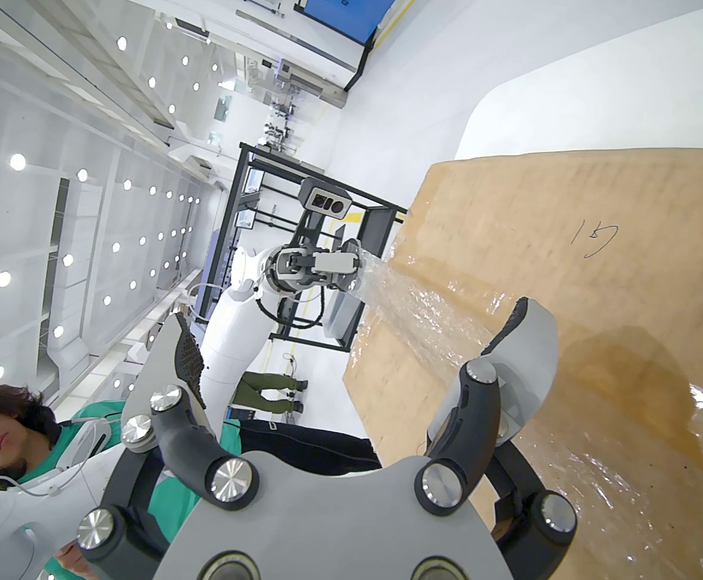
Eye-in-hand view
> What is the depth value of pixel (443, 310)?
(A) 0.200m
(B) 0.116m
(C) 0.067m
A
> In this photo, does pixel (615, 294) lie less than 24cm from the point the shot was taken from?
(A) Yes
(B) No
A
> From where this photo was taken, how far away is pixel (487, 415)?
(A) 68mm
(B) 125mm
A
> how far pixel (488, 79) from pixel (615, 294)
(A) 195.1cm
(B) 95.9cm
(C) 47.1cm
A
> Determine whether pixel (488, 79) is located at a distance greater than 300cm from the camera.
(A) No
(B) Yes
A
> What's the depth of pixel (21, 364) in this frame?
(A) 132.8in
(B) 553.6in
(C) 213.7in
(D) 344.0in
A
